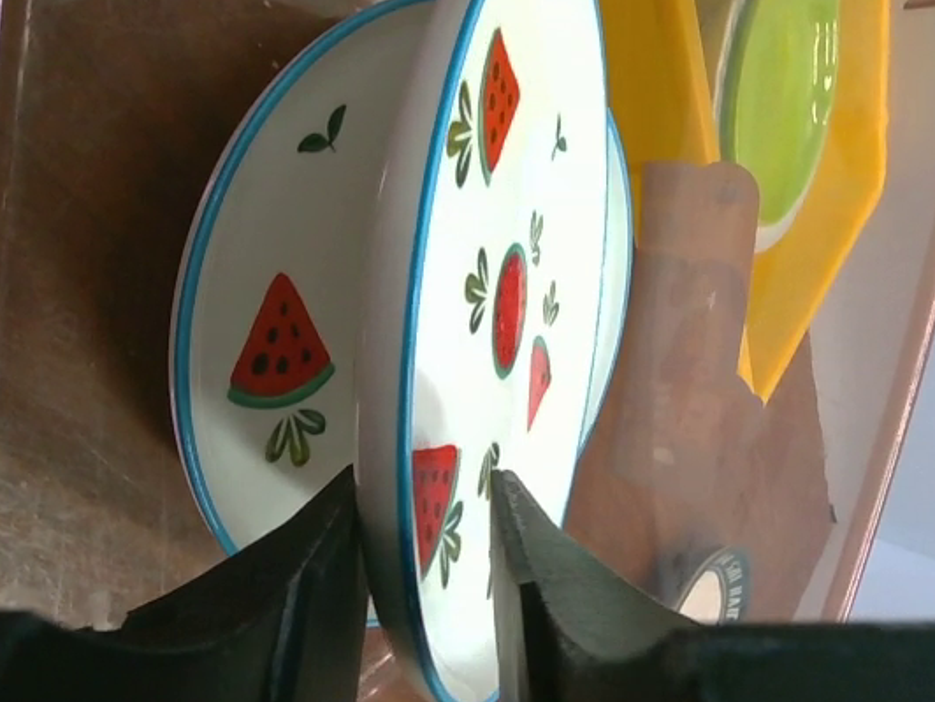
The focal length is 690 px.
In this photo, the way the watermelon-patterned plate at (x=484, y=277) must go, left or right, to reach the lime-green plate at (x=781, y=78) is right.
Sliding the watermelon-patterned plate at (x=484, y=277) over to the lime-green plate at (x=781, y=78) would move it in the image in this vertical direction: up.
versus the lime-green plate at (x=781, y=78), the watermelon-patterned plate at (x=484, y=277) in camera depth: closer
